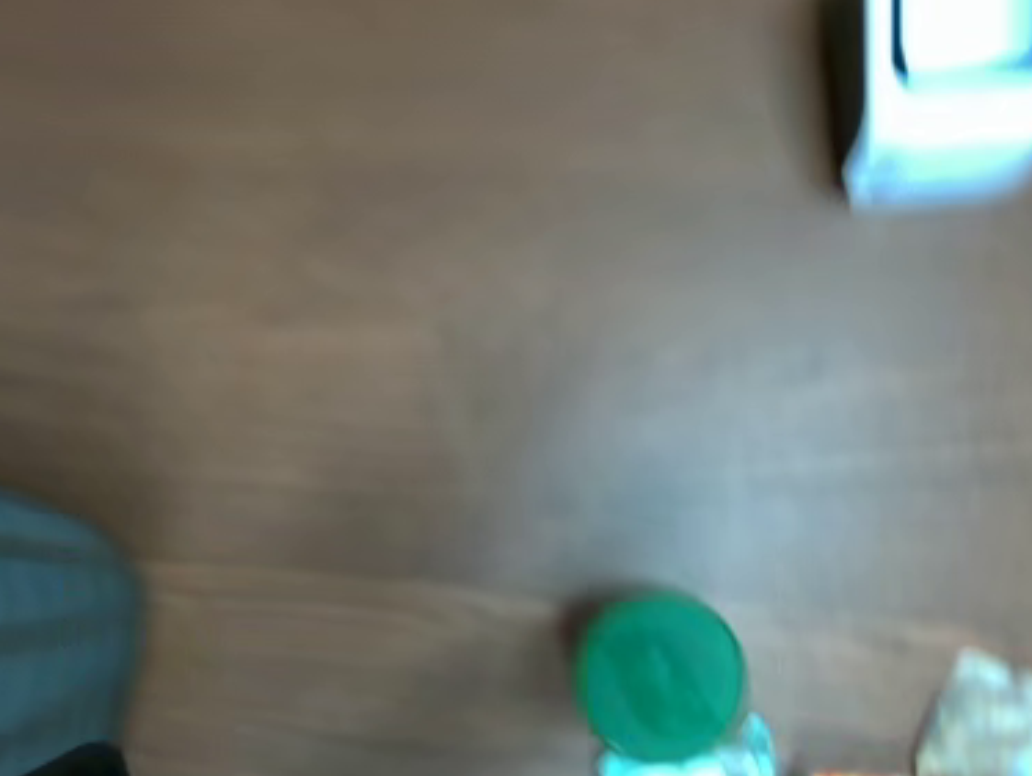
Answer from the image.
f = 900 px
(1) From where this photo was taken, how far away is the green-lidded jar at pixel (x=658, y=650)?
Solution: 34.3 cm.
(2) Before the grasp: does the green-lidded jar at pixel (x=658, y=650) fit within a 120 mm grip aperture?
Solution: Yep.
